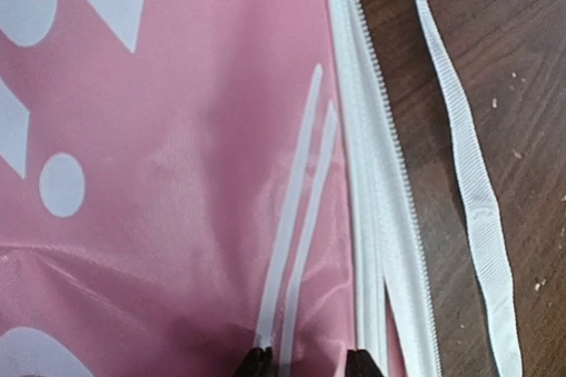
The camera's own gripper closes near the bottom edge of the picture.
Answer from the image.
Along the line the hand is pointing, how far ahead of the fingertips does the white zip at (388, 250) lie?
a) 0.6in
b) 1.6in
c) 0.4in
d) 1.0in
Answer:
d
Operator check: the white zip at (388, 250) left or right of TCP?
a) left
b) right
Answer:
b
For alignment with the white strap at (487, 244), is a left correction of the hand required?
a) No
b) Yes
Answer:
a
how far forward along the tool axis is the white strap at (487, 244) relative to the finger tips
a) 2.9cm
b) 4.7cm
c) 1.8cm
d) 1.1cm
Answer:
b
